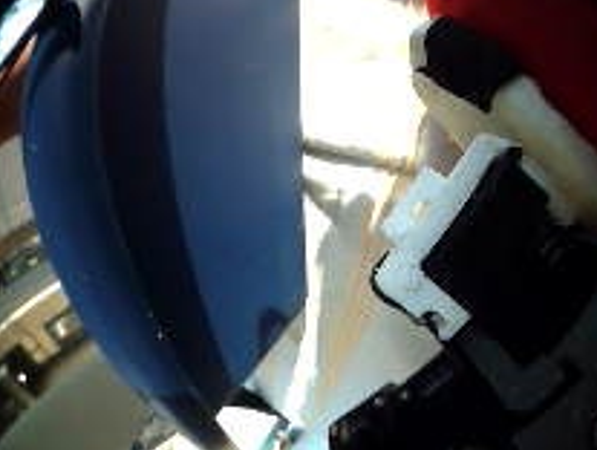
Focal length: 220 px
Question: Work out how far the point at (385, 165) is from the camera's viewpoint. Use mm.
Answer: 87

Question: What distance is the big blue rounded container seen at (171, 157) from the camera at? Use mm.
Answer: 46

Question: Compute the depth of the point at (315, 102) in camera coordinates. Use mm.
Answer: 94

Question: depth from camera for the point at (266, 252)
Use mm.
Answer: 84

Question: Say the depth of the point at (344, 289). Use mm.
Answer: 116

